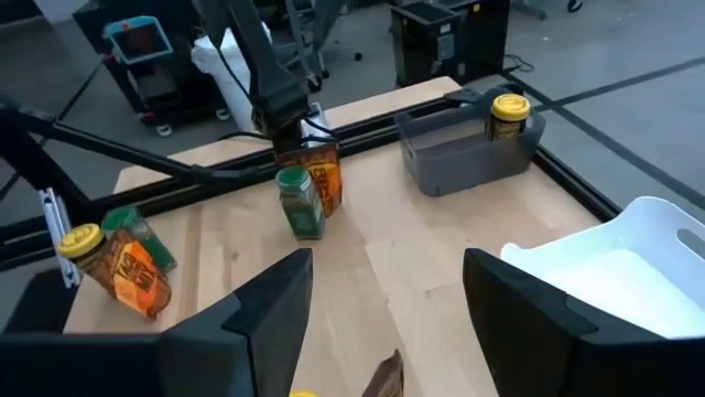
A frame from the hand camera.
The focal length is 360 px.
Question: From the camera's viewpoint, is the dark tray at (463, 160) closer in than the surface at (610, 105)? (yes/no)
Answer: yes

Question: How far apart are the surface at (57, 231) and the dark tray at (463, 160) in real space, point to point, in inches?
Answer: 23.9 in

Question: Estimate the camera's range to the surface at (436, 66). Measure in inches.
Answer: About 85.9 in.

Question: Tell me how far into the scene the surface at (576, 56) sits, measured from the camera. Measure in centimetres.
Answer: The depth is 253.8 cm.

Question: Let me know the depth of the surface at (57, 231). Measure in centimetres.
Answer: 53.0 cm or so.

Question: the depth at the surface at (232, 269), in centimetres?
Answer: It's 50.3 cm away.

